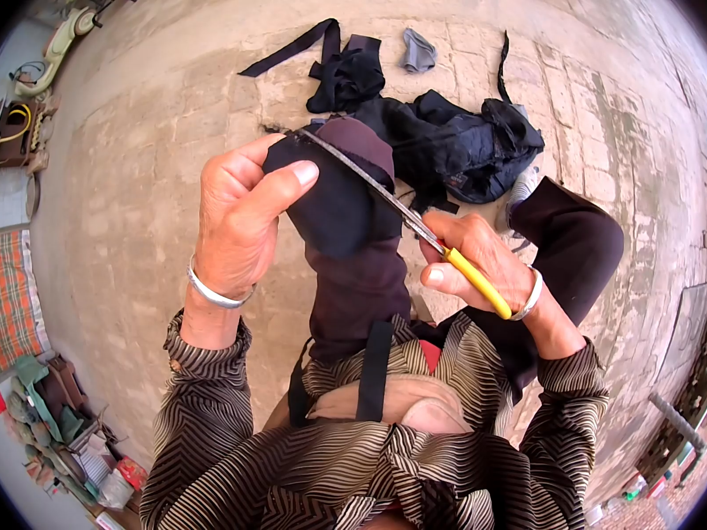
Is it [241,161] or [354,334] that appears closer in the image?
[241,161]

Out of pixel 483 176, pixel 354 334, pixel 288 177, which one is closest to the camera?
pixel 288 177

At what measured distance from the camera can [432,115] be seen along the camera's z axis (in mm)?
600

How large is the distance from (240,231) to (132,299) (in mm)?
1196

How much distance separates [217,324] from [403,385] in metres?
0.23

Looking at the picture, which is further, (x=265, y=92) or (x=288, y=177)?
(x=265, y=92)

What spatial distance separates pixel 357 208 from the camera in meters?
0.18

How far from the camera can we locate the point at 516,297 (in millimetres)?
200

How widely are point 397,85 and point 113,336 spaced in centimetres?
169.7

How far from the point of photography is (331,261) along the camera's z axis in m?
0.33

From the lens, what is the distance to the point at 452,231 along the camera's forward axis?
211 millimetres

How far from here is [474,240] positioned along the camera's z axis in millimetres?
198

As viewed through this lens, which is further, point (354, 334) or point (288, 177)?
point (354, 334)

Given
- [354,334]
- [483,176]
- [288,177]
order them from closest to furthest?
[288,177]
[354,334]
[483,176]

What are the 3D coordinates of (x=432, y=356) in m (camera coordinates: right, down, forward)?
(0.104, 0.121, 0.336)

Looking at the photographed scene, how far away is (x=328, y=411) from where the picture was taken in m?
0.35

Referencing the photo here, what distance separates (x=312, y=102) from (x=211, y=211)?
0.69m

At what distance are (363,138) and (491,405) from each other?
0.39m

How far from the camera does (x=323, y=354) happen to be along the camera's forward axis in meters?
0.40

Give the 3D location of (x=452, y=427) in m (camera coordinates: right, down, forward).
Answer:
(0.127, 0.207, 0.286)

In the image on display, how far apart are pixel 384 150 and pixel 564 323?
290 mm

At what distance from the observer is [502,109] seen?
585 mm

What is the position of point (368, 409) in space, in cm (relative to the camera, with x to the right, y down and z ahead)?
(1.8, 17.2, 29.1)
